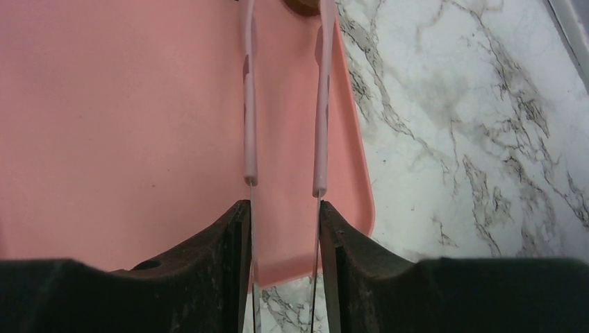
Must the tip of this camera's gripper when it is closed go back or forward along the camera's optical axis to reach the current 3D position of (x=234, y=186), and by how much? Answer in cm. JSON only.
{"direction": "forward", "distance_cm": 4.4}

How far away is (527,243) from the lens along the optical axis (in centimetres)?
26.4

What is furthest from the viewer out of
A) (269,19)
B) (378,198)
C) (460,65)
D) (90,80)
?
(460,65)

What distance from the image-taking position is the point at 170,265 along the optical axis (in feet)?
0.231

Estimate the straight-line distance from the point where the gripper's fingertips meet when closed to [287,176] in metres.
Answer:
0.055

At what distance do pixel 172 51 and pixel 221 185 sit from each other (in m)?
0.089

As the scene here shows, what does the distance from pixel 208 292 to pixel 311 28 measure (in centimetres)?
19.0

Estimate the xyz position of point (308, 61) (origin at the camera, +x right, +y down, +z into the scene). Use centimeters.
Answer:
(0.8, -7.4, 20.8)

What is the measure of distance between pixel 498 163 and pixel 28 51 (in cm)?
34.2

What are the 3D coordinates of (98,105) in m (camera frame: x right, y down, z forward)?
(-0.115, -0.037, 0.174)

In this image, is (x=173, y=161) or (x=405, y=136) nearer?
(x=173, y=161)

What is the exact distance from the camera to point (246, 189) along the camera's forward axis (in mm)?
195

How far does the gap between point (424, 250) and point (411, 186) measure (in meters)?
0.051

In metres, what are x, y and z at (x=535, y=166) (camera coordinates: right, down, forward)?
(0.217, -0.001, 0.270)

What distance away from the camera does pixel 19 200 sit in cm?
16.2

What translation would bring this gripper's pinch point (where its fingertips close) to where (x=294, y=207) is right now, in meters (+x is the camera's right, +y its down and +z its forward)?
(0.004, 0.008, 0.054)

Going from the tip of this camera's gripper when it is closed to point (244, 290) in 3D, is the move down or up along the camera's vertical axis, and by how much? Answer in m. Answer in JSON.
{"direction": "down", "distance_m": 0.031}

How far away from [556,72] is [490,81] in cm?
8.4

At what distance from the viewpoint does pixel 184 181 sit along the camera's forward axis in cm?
18.5

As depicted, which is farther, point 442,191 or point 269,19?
point 442,191

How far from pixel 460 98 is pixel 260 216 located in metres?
0.190

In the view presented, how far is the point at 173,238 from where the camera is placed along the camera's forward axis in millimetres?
182

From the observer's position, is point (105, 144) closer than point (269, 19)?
Yes

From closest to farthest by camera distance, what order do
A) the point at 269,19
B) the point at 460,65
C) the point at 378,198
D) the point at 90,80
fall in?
the point at 90,80 < the point at 269,19 < the point at 378,198 < the point at 460,65

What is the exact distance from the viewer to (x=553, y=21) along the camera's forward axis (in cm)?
28.4

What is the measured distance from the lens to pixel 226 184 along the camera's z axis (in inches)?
7.54

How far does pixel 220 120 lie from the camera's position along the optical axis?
19.2cm
